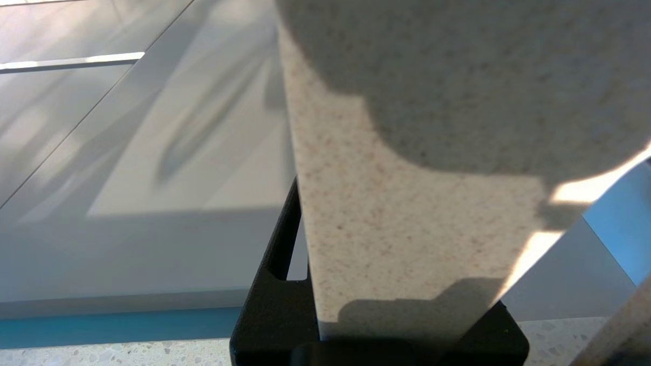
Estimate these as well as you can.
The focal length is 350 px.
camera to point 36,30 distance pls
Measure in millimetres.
550 mm.
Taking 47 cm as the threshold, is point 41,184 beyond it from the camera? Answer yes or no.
No.
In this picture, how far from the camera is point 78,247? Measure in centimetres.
20.6 cm.
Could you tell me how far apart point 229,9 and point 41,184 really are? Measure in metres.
0.413 m.
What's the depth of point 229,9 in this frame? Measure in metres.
0.554 m.
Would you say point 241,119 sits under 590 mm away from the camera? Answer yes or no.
Yes.
